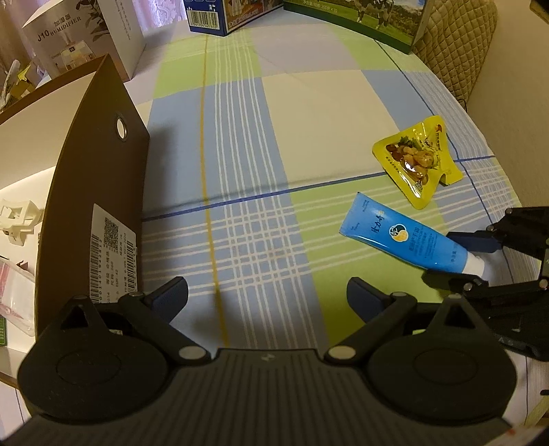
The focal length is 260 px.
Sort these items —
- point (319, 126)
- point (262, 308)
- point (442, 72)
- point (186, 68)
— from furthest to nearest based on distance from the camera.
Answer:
point (442, 72) → point (186, 68) → point (319, 126) → point (262, 308)

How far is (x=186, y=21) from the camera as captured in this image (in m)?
0.381

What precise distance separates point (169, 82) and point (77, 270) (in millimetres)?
282

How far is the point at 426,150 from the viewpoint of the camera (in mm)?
218

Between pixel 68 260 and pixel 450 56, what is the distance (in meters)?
0.849

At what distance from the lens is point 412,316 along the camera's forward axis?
7.7cm

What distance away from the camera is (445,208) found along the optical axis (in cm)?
21.0

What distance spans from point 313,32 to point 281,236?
0.358 meters

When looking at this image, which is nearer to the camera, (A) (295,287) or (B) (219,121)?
(A) (295,287)

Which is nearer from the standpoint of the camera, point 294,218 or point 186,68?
point 294,218

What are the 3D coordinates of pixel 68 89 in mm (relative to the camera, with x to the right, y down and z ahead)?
(-183, -117, 158)

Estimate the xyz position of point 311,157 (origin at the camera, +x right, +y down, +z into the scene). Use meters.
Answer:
(0.041, -0.057, 0.235)

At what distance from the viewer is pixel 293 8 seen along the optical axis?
0.377m

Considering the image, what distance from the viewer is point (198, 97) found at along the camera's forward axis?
0.274 m

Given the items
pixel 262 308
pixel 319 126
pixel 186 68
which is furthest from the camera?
pixel 186 68

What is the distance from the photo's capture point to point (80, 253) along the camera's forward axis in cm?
11.2

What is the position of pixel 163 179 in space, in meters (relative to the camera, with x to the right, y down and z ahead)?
(-0.100, -0.036, 0.228)

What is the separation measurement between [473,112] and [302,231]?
2.809ft

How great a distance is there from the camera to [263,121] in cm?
25.4

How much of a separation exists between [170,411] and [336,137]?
0.839 ft

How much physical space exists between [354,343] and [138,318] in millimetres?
68

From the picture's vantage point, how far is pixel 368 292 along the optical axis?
0.354ft

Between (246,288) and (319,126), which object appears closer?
(246,288)
